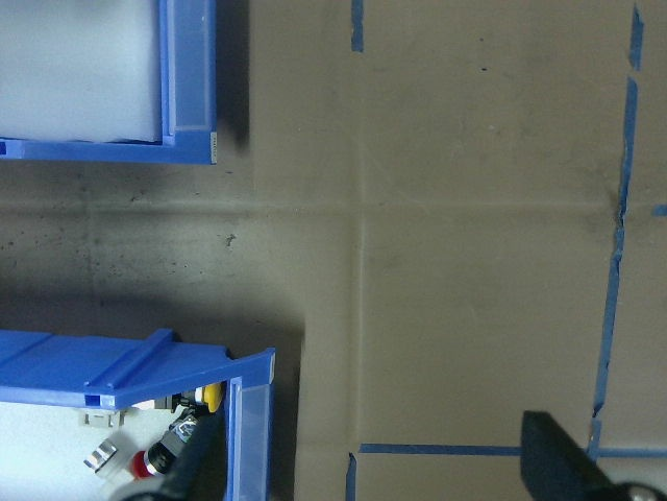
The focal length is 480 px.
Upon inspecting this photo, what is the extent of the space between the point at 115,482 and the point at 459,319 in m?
0.37

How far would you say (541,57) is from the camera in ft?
1.36

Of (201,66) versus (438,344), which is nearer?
(201,66)

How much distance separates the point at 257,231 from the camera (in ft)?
1.46

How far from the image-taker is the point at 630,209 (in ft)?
1.42

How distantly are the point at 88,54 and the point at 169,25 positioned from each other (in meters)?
0.09

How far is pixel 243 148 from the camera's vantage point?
0.43m

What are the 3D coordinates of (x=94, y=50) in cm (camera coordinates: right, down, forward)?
(-20.9, -17.1, 41.2)

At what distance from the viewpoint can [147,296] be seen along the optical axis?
1.506ft

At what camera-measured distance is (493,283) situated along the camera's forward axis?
0.45 metres

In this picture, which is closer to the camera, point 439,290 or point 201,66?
point 201,66

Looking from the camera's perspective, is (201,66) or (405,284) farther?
(405,284)

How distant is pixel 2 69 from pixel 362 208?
13.03 inches

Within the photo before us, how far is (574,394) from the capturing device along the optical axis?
0.47m

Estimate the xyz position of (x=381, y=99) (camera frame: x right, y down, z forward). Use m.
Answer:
(0.039, -0.132, 0.423)

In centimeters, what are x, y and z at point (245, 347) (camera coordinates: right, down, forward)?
(-8.9, 9.4, 46.6)

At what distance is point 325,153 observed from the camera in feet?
1.42

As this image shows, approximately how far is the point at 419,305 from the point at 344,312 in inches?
2.80

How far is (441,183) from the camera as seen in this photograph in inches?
17.09

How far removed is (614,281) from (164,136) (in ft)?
1.37

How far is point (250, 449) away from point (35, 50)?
1.283 ft
